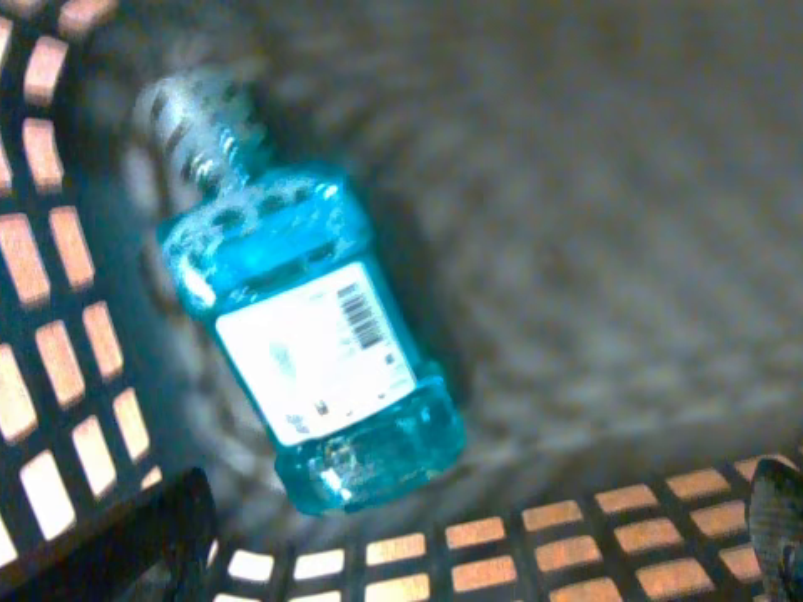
lateral move to align with the mouthwash bottle near (270, 253) = 7.9 centimeters to the left
the white barcode label near (310, 343) lateral side relative to the gripper = left
the white barcode label near (310, 343) depth = 20.4 centimeters
the mouthwash bottle near (270, 253) offset from the gripper tips along pointing direction = 11.6 centimeters
